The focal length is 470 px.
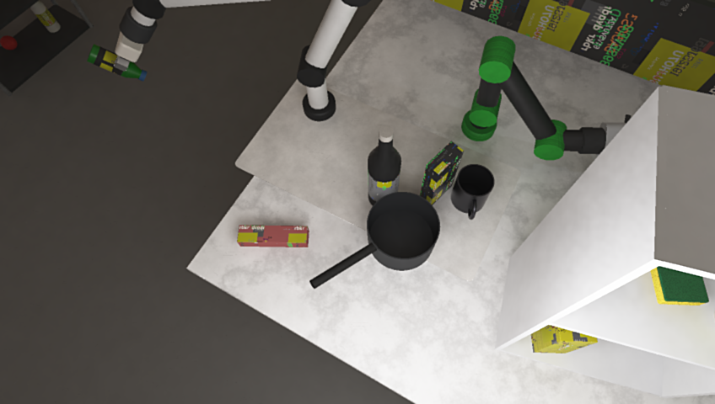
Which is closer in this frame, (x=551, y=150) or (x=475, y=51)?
(x=551, y=150)

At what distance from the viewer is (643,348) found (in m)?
0.729

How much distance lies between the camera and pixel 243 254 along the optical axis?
1.157 meters

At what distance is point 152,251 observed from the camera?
1.847 meters

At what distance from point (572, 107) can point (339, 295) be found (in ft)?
2.764

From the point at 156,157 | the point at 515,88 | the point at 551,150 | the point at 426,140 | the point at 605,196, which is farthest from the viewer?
the point at 156,157

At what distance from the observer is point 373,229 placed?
117.1 centimetres

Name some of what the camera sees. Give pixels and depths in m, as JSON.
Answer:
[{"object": "pot", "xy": [395, 235], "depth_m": 1.163}, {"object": "box", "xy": [441, 172], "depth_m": 1.039}, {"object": "bottle", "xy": [109, 62], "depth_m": 1.225}]

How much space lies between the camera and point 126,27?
1141 mm

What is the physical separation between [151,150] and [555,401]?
5.960ft

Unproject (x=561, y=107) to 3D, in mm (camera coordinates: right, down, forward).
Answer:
(580, -269, 1321)

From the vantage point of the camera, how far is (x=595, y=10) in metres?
1.260

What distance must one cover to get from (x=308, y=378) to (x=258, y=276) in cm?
66.7

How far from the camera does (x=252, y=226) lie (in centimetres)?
115.1

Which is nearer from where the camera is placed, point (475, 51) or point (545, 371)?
point (545, 371)

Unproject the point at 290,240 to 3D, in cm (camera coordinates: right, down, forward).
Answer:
(-16.3, 9.3, 113.3)

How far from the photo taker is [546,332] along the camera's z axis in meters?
0.953

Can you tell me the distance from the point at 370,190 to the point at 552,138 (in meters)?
0.460
